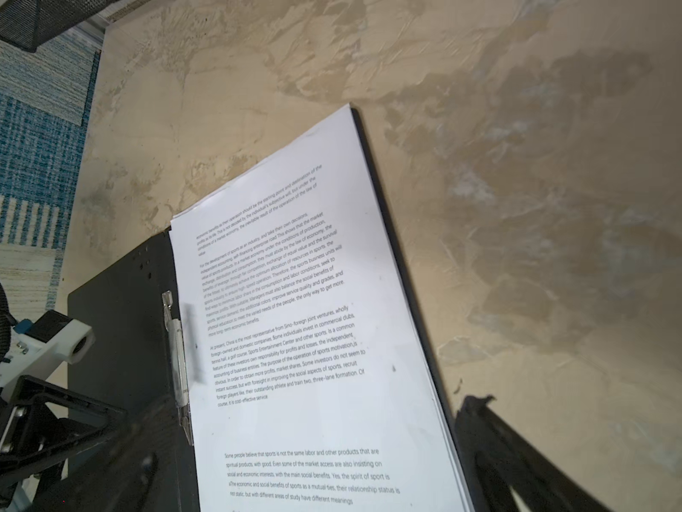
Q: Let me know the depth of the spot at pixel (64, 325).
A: Depth: 26.9 centimeters.
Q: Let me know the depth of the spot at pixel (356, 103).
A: Depth: 21.5 centimeters.
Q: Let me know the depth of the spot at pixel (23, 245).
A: Depth: 42.7 centimeters.
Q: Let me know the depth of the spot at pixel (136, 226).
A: Depth: 33.4 centimeters.
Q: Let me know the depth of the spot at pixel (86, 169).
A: Depth: 41.7 centimeters.
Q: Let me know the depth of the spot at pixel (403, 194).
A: Depth: 19.3 centimeters.
